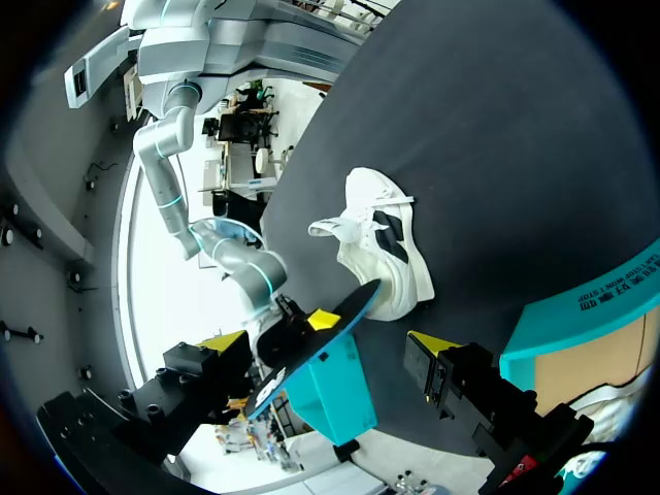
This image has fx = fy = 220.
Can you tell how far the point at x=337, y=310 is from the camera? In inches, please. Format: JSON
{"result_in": 12.5}
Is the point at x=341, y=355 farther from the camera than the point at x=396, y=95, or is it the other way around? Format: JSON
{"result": "point at x=341, y=355"}
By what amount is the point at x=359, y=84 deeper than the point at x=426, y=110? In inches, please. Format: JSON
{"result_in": 4.7}
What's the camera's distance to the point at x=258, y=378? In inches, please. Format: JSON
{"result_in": 93.7}
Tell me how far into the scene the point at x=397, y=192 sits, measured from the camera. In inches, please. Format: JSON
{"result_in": 14.1}
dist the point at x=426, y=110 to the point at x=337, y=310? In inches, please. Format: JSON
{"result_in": 14.5}
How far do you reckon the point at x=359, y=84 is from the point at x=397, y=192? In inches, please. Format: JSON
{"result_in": 12.3}
